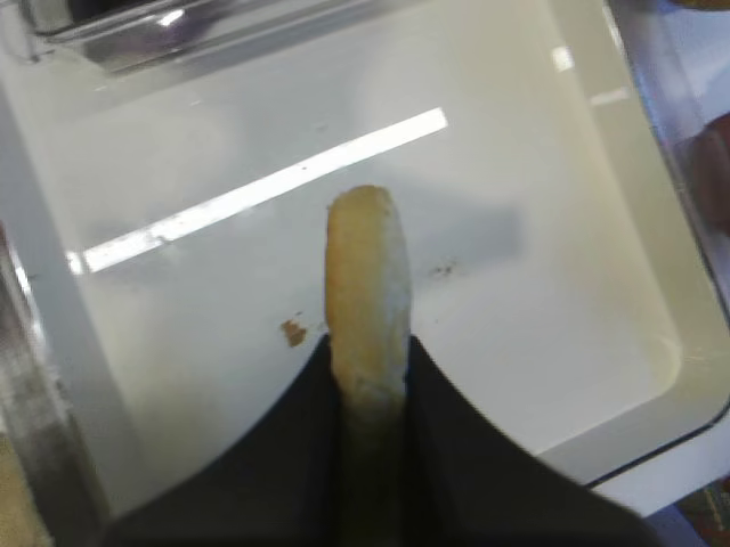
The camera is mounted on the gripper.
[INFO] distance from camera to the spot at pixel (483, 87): 25.1 cm
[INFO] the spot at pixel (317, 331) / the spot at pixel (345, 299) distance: 14.5 cm
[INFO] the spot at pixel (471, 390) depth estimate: 24.7 cm
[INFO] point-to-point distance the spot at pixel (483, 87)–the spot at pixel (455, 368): 12.6 cm
